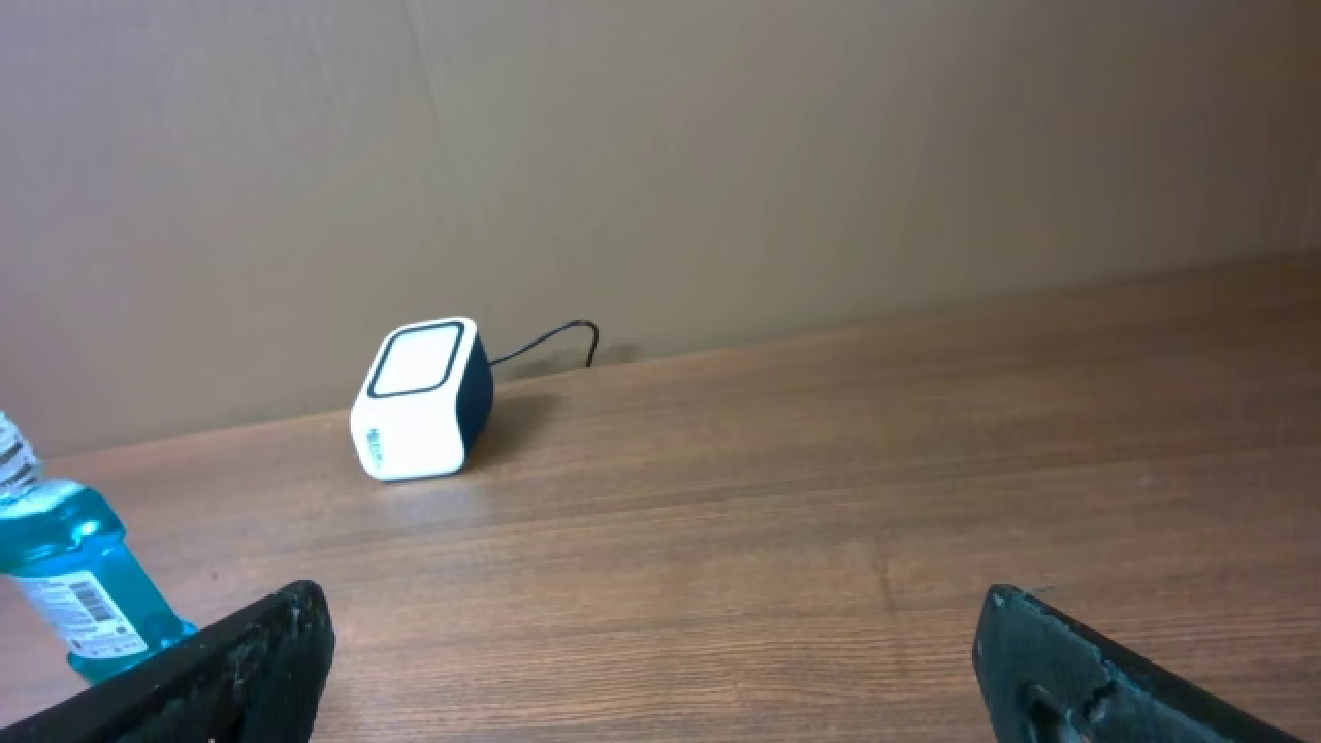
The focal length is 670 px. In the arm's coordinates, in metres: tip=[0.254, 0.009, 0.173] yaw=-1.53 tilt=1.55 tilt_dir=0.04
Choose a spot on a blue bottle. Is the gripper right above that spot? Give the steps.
Blue bottle: pixel (71, 566)
Going straight down, the gripper lands: below the picture
Error right in the picture ≈ -0.298 m
Error up in the picture ≈ 0.171 m
Picture right, in the arm's axes = (cos(yaw), sin(yaw)) = (cos(-1.53), sin(-1.53)) = (0.041, -0.999)
Picture up, in the arm's axes = (-sin(yaw), cos(yaw)) = (0.999, 0.041)
Move = error right · picture right + error up · picture up = -0.298 · (0.041, -0.999) + 0.171 · (0.999, 0.041) = (0.159, 0.305) m
Goal = tip + move = (0.254, 0.009) + (0.159, 0.305) = (0.413, 0.314) m
Length of the move = √(0.159² + 0.305²) = 0.344 m
Lined up (within 0.02 m)? 0.344 ≥ 0.02, so no
